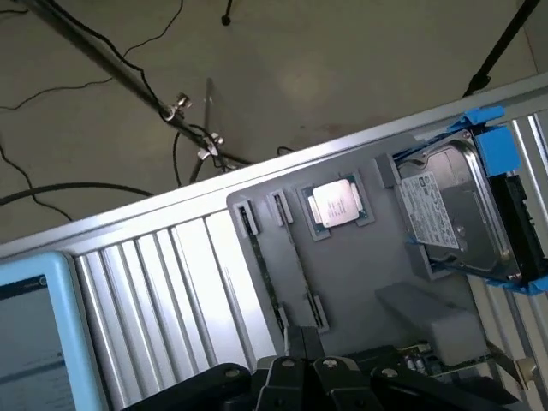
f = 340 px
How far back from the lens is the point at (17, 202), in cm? 122.5
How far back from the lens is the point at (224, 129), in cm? 122.8
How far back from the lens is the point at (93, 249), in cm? 35.6
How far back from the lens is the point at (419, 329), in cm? 23.4
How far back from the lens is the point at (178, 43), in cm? 125.1
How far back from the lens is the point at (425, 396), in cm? 9.1
